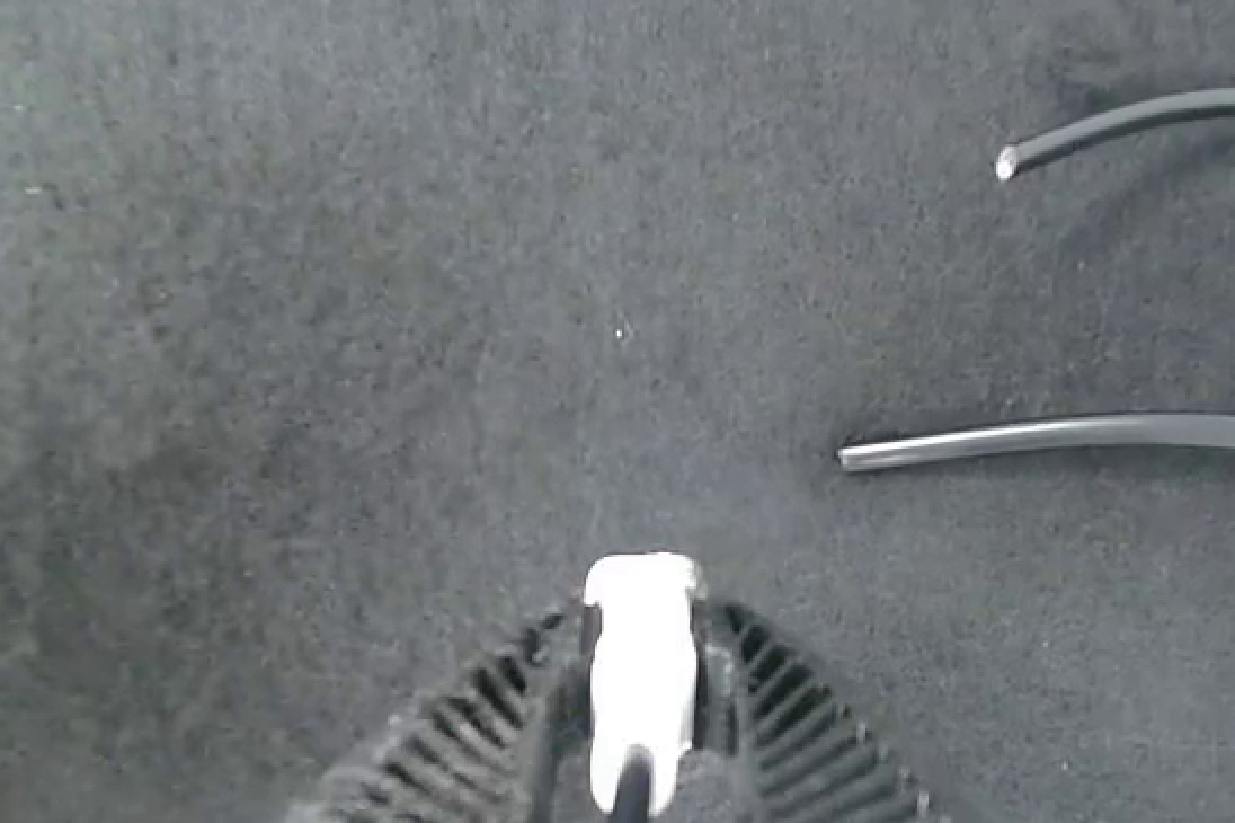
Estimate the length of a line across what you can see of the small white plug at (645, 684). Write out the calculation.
Physical size ≈ 1.2 cm
Edges: (591, 681), (695, 687)
Apparent size = √((695 - 591)² + (687 - 681)²) = 104 px
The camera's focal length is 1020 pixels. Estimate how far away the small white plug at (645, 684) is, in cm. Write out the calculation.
Distance = focal length × physical size / apparent size = 1020 × 1.2 / 104 = 11.8 cm
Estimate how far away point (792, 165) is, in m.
0.167
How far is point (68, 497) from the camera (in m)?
0.182
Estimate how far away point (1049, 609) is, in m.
0.175
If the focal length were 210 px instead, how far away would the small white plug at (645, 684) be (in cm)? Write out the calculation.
Distance = focal length × physical size / apparent size = 210 × 1.2 / 104 = 2.4 cm
